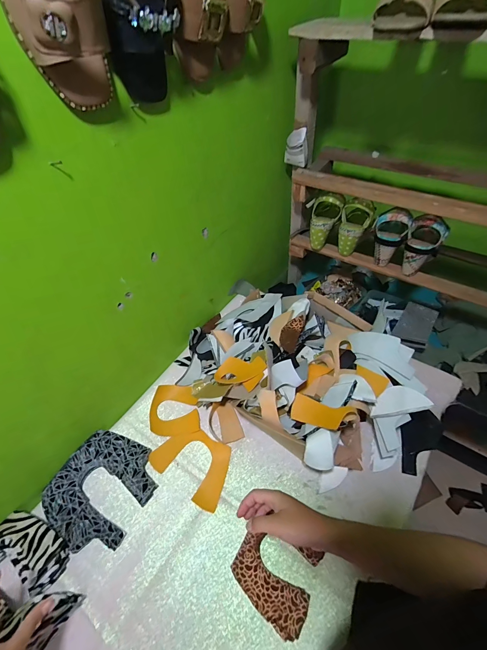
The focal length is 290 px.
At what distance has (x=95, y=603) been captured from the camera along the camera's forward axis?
19.35 inches

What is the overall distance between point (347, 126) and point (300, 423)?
934 mm

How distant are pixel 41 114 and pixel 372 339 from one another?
0.644 meters

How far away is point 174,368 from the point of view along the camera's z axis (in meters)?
0.762

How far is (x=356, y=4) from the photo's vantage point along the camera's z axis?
0.739 m

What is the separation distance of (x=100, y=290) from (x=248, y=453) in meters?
0.440

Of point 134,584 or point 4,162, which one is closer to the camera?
point 4,162

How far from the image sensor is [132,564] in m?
0.521

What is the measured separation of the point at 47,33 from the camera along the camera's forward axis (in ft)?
0.931

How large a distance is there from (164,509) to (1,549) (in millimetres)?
283

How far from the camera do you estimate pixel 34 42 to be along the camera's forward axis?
0.291 m

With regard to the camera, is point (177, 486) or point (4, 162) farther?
point (177, 486)

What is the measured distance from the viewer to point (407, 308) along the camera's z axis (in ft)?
2.976

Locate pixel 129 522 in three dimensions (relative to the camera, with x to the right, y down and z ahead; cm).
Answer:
(-21.8, 38.0, 56.0)

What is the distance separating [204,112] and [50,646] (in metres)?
0.932

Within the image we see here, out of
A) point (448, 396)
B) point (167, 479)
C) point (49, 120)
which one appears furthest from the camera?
point (448, 396)

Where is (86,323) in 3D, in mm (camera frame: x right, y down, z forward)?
(-278, -2, 516)

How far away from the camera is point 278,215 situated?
93.6 centimetres

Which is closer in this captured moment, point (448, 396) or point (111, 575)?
point (111, 575)

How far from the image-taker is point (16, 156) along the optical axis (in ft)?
1.114

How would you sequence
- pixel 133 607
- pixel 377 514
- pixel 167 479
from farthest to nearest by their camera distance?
pixel 167 479 → pixel 377 514 → pixel 133 607

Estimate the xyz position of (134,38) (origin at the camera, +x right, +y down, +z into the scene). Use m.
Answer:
(-0.134, -0.351, 0.358)

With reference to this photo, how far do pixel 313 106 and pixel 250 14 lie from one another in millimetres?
289
